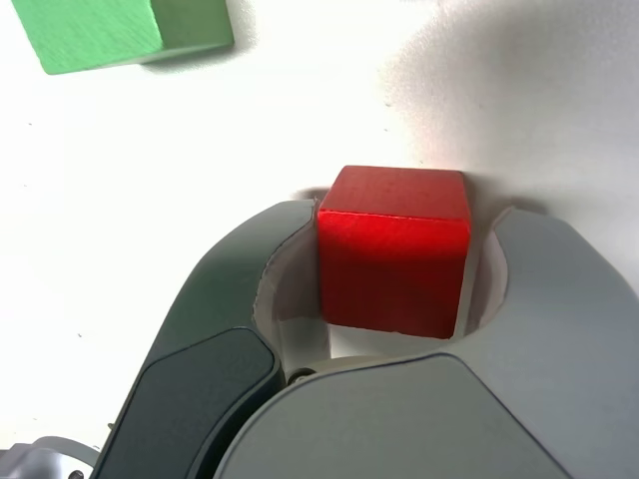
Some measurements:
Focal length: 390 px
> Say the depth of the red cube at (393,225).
That's 10.1 centimetres.
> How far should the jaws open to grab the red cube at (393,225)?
Looks like 3.9 centimetres.
